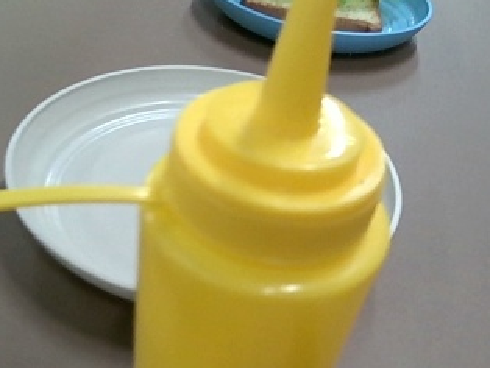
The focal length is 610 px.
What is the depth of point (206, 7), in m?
0.519
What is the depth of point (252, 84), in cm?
10.7
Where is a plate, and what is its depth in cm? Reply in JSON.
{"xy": [103, 128], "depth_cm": 34.6}
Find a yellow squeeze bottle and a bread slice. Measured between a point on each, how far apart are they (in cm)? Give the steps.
Yellow squeeze bottle: at (267, 237), depth ≈ 9.4 cm
Bread slice: at (361, 14), depth ≈ 48.9 cm
Difference in the image plane ≈ 21.2 cm
Depth difference = 48.9 - 9.4 = 39.5 cm
Distance = sqrt(difference in the image plane^2 + depth difference^2) = sqrt(21.2^2 + 39.5^2) = 44.8 cm
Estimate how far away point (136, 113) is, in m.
0.361
